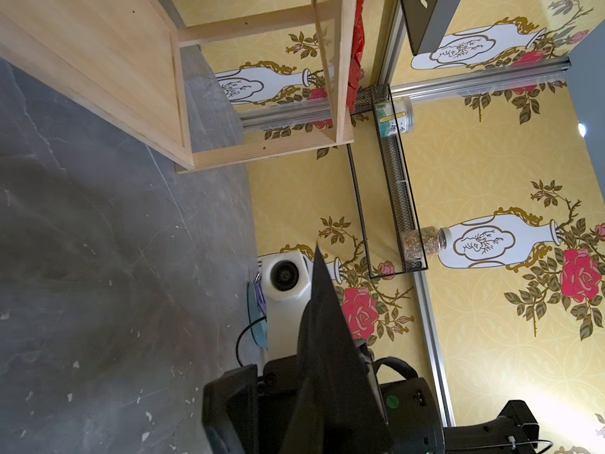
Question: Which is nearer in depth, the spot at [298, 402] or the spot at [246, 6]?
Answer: spot at [298, 402]

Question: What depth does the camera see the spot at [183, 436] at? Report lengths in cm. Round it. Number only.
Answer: 31

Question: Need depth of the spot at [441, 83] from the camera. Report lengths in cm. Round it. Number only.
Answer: 81

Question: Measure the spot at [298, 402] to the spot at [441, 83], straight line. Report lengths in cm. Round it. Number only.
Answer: 94

